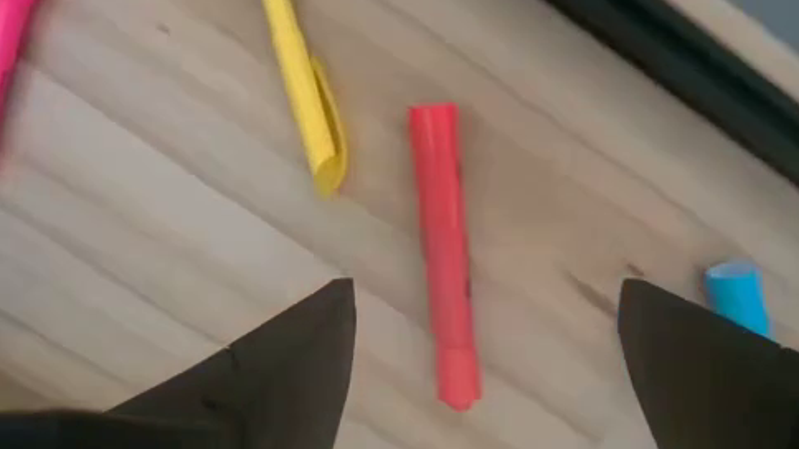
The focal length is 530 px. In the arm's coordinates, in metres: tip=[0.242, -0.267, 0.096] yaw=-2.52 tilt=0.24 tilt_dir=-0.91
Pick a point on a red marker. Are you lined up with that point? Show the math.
Red marker: pixel (443, 299)
Spot straight below the gripper: (470, 230)
Gap right in the picture ~ -0.010 m
Gap up in the picture ~ -0.026 m
Picture right, in the arm's axes = (cos(yaw), sin(yaw)) = (cos(-2.52), sin(-2.52)) = (-0.813, -0.582)
Picture up, in the arm's axes = (-sin(yaw), cos(yaw)) = (0.582, -0.813)
Move = gap right * picture right + gap up * picture up = -0.010 * (-0.813, -0.582) + (-0.026) * (0.582, -0.813) = (-0.007, 0.027) m
Goal = tip + move = (0.242, -0.267) + (-0.007, 0.027) = (0.235, -0.240) m
Distance to move = sqrt((-0.007)**2 + 0.027**2) = 0.028 m
Lined up (within 0.02 m)? 0.028 >= 0.02, so no
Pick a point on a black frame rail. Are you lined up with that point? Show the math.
Black frame rail: pixel (710, 76)
Spot straight below the gripper: (470, 230)
Gap right in the picture ~ 0.088 m
Gap up in the picture ~ 0.058 m
Picture right, in the arm's axes = (cos(yaw), sin(yaw)) = (cos(-2.52), sin(-2.52)) = (-0.813, -0.582)
Picture up, in the arm's axes = (-sin(yaw), cos(yaw)) = (0.582, -0.813)
Move = gap right * picture right + gap up * picture up = 0.088 * (-0.813, -0.582) + 0.058 * (0.582, -0.813) = (-0.038, -0.098) m
Goal = tip + move = (0.242, -0.267) + (-0.038, -0.098) = (0.204, -0.365) m
Distance to move = sqrt((-0.038)**2 + (-0.098)**2) = 0.105 m
Lined up (within 0.02 m)? 0.105 >= 0.02, so no
